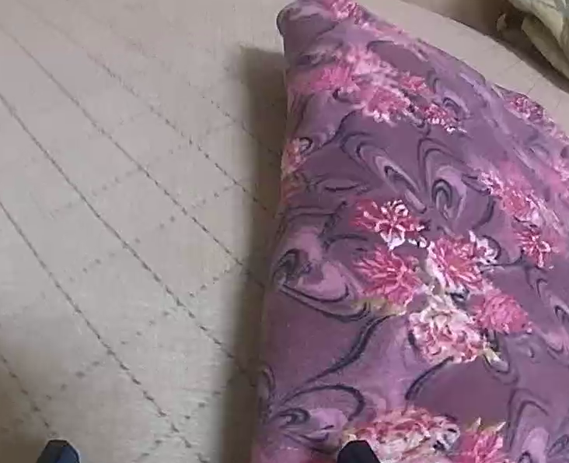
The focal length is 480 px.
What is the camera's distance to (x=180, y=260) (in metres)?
0.194

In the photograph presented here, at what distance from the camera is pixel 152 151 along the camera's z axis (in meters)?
0.235

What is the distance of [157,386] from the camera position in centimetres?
15.5

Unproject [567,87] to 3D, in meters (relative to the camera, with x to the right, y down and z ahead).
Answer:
(0.376, -0.204, 0.538)

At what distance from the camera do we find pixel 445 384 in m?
0.143

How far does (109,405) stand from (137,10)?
0.319 meters

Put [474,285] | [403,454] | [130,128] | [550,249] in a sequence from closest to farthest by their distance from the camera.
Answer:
[403,454]
[474,285]
[550,249]
[130,128]

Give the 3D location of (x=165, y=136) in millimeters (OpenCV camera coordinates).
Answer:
(-60, -51, 245)

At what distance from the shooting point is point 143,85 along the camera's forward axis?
27.3cm

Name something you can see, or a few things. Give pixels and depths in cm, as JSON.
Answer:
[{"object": "purple floral garment", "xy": [438, 282], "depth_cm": 16.7}]

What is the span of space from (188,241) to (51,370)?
0.262 ft

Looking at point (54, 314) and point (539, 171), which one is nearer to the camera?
point (54, 314)

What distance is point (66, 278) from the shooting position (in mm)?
172

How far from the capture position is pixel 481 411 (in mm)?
139

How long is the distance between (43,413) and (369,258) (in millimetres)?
122

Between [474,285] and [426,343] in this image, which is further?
[474,285]

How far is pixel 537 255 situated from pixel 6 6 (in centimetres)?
40.7

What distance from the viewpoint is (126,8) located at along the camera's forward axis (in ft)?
1.134
